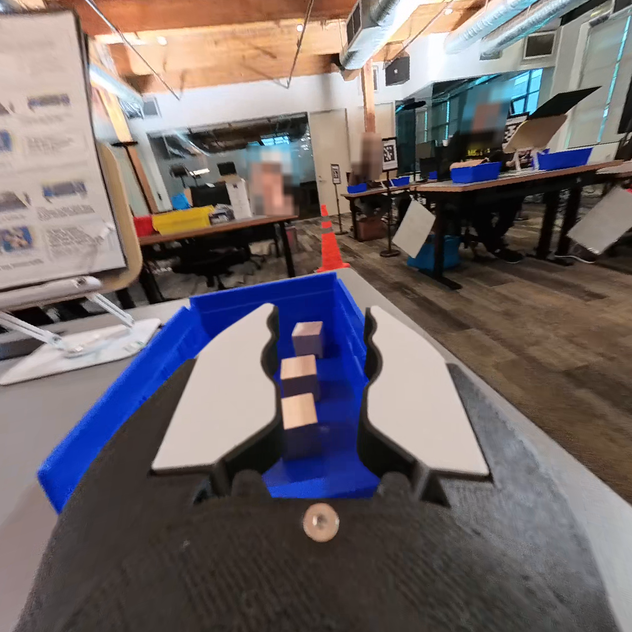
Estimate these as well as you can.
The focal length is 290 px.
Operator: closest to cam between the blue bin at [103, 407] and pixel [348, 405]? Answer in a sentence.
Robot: That would be the blue bin at [103, 407].
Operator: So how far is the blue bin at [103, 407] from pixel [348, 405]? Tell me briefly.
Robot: Best guess: 216 mm.
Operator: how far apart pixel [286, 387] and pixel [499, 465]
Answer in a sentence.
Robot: They're about 260 mm apart.
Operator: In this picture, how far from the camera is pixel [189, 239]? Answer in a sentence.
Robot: I'd estimate 1897 mm.
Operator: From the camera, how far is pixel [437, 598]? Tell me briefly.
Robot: 41 mm from the camera.
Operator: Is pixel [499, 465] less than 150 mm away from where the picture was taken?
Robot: Yes
